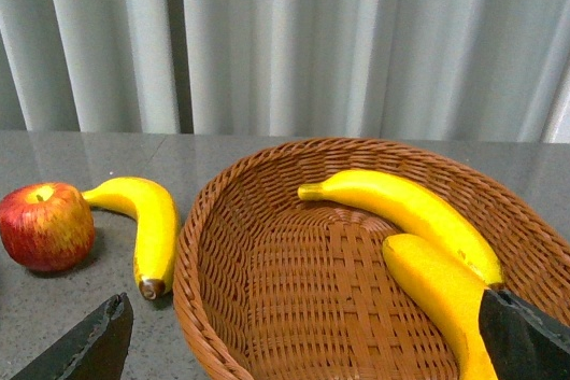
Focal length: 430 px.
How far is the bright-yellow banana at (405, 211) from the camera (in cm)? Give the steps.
Actual size ~ 15.7 cm
Endpoints: (329, 177), (494, 252)
Size in the image = sqrt((494 - 329)**2 + (252 - 177)**2) = 181 px
Depth = focal length * actual size / size in the image = 430 * 15.7 / 181 = 37.3 cm
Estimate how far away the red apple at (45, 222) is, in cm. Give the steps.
Actual size ~ 7.2 cm
Endpoints: (36, 184), (57, 270)
Size in the image = sqrt((57 - 36)**2 + (270 - 184)**2) = 89 px
Depth = focal length * actual size / size in the image = 430 * 7.2 / 89 = 34.8 cm
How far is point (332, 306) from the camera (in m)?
0.31
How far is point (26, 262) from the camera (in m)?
0.34
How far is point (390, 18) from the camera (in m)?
0.58
